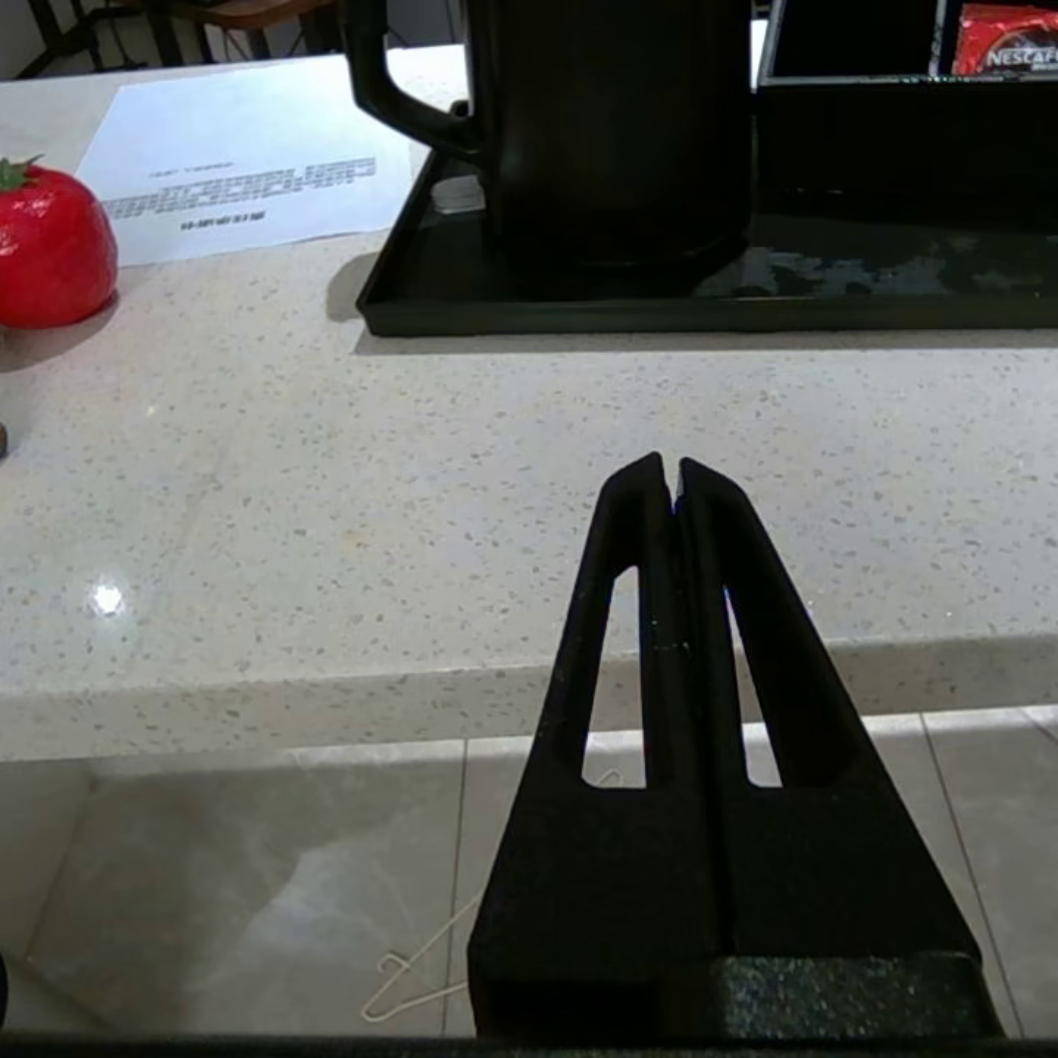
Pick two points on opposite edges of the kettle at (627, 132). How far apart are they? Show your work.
True size ≈ 16.1 cm
Opposite edges: (403, 132), (750, 132)
Apparent size = 750 - 403 = 347 px
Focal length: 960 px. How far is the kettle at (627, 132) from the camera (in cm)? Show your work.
Depth = focal length * true size / apparent size = 960 * 16.1 / 347 = 44.5 cm
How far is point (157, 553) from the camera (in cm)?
34.3
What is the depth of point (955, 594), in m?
0.304
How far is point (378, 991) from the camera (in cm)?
104.7
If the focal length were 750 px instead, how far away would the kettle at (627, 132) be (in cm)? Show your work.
Depth = focal length * true size / apparent size = 750 * 16.1 / 347 = 34.8 cm
